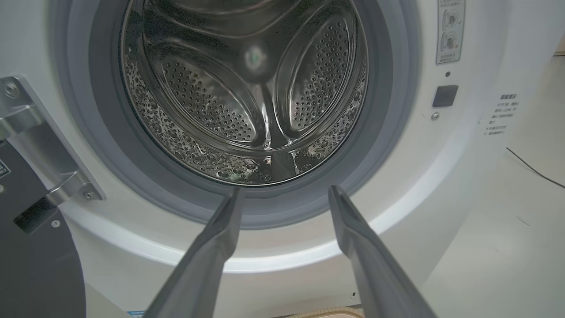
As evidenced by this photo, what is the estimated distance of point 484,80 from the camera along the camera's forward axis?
0.198 metres

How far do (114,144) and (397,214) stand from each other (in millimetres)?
358

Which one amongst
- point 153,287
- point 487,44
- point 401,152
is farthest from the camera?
point 153,287

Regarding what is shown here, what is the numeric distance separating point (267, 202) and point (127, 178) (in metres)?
0.172

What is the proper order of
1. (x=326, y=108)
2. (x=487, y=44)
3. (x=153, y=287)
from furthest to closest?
(x=326, y=108)
(x=153, y=287)
(x=487, y=44)

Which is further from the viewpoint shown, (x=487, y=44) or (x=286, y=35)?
(x=286, y=35)

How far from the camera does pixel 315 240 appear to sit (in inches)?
12.69

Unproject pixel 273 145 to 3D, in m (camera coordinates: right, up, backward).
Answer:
(-0.027, 0.071, -0.629)

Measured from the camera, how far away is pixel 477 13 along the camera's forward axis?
0.571ft

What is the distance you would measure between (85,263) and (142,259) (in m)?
0.091

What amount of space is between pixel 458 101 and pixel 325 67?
36.9 cm

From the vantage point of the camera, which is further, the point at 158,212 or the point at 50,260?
the point at 158,212

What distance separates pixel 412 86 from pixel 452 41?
4.8 centimetres

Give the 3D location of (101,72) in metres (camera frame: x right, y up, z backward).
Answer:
(-0.172, 0.093, -0.198)

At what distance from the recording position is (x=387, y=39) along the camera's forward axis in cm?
18.6

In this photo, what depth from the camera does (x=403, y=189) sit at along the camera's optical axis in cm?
28.0

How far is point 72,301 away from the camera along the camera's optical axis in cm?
21.5

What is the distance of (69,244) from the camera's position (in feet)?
0.706

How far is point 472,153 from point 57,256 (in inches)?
18.31

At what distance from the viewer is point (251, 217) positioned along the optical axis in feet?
1.014

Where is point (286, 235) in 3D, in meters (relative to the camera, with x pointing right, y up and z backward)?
(0.005, -0.097, -0.321)

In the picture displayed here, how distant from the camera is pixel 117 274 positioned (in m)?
0.335
